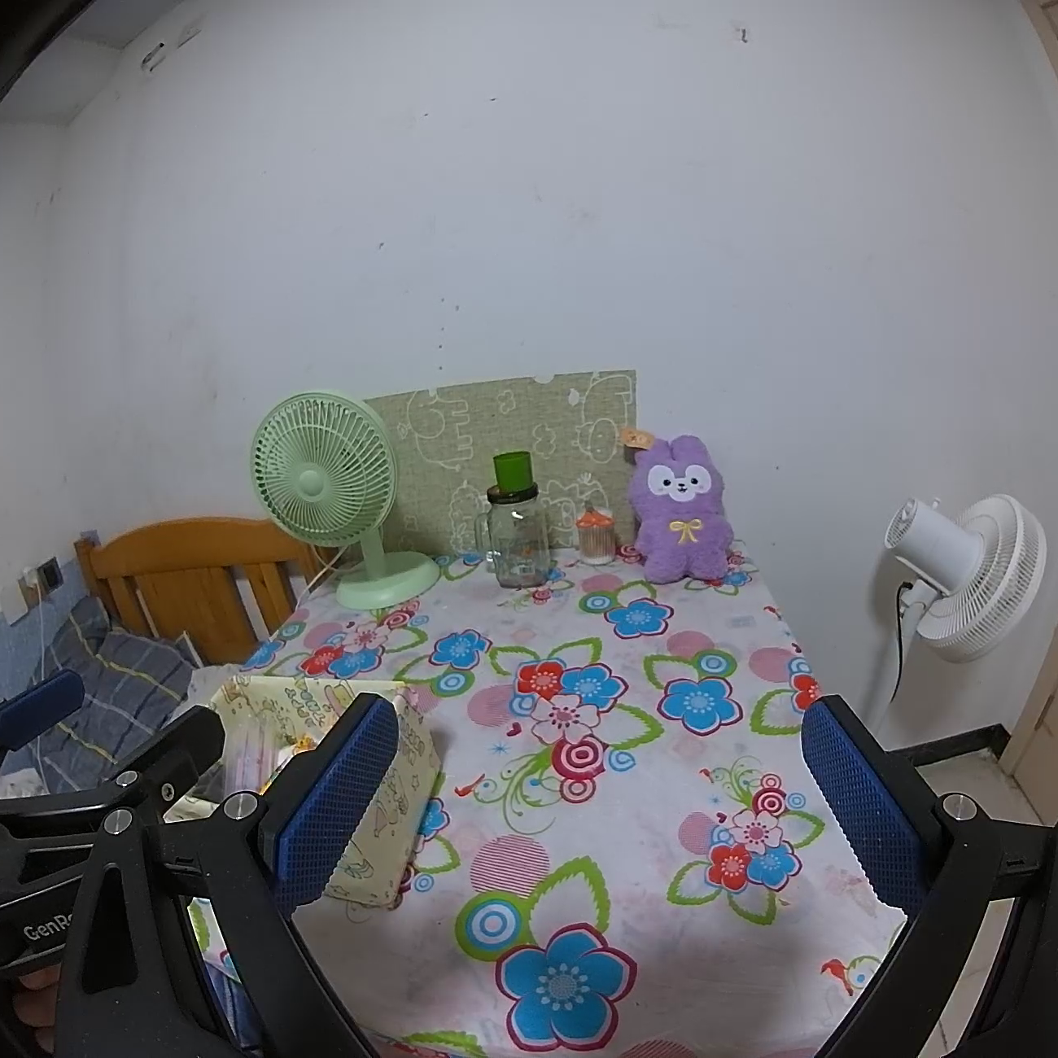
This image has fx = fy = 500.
1. Let me know the depth of the pale green fabric box.
1: 15.7 cm 2: 30.4 cm
2
2. Width across the purple plush bunny, please.
1: 27.4 cm 2: 13.0 cm 3: 2.9 cm 4: 6.2 cm
2
3. What's the camera's distance to the purple plush bunny?
1: 68.3 cm 2: 41.8 cm
1
4. Find the depth of the white floor fan.
1: 300.0 cm 2: 62.0 cm 3: 659.8 cm 4: 136.4 cm
2
